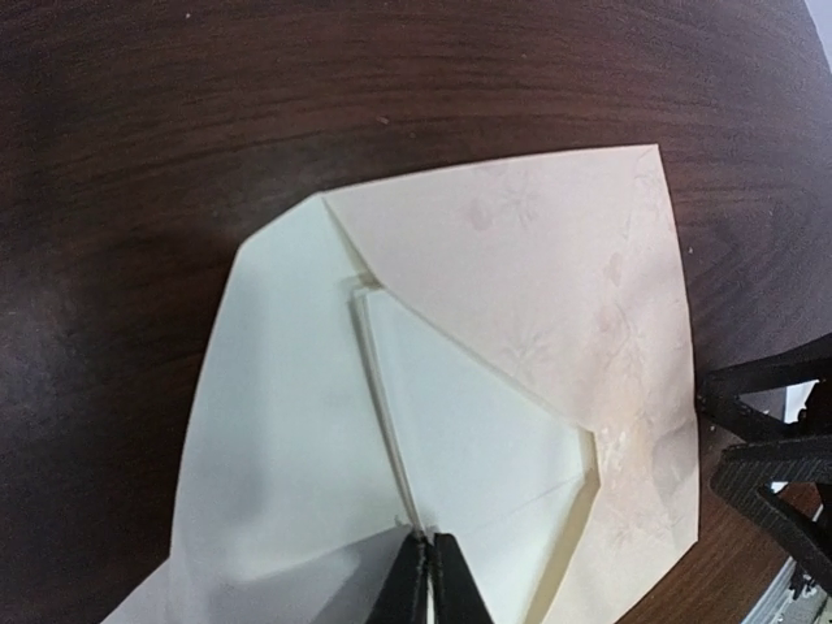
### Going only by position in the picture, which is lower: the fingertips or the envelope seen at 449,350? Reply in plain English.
In the picture, the fingertips appear lower than the envelope seen at 449,350.

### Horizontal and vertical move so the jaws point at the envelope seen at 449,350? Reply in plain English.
Depth aside, aligning with the envelope seen at 449,350 needs a move of 0.3 centimeters right and 4.3 centimeters up.

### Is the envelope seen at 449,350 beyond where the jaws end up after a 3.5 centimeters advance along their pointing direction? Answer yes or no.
no

